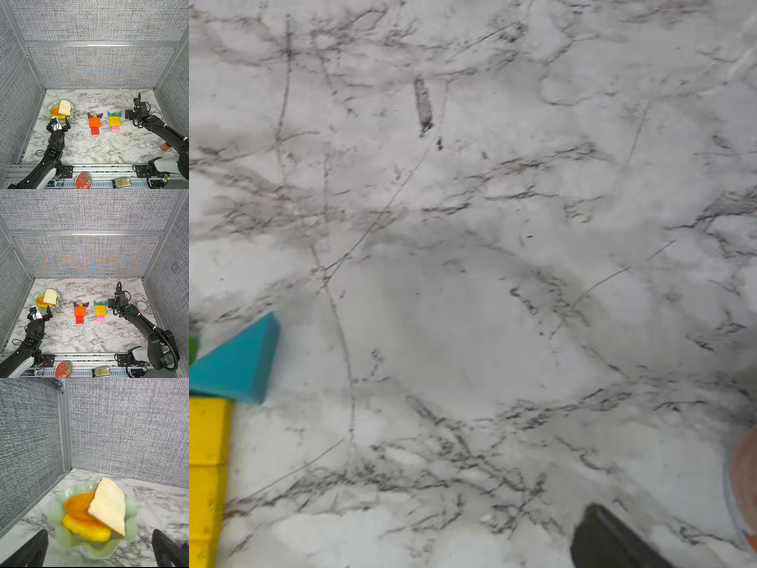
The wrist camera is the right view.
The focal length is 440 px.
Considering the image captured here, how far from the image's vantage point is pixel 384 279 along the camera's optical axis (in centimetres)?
25.4

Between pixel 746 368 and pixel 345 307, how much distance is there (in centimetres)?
22.7

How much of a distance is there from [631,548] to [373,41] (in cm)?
32.7

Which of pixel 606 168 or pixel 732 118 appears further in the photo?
pixel 732 118

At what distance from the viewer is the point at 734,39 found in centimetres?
38.9

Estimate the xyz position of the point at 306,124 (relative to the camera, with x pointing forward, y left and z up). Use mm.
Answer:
(279, 112, 101)

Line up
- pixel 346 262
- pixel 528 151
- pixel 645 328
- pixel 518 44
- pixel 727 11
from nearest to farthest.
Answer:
pixel 346 262, pixel 645 328, pixel 528 151, pixel 518 44, pixel 727 11

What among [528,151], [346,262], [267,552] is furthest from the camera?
[528,151]

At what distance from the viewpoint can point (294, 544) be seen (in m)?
0.196

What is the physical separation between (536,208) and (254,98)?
0.661 ft

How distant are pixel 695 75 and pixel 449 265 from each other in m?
0.236

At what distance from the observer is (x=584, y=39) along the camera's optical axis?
0.358m

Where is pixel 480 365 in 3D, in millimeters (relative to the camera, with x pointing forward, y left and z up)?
(251, -2, -42)

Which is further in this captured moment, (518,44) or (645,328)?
(518,44)

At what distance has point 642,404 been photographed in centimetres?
26.6

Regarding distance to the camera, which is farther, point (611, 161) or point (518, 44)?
point (518, 44)

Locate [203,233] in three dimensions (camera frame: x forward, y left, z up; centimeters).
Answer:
(23.7, 16.3, 2.9)

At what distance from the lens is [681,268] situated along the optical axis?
0.303m

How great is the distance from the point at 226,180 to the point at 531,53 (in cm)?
23.5

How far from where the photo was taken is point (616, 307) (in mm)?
283

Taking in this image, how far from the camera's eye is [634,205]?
312mm

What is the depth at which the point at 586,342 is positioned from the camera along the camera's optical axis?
271 mm

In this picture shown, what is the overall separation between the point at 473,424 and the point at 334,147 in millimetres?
183
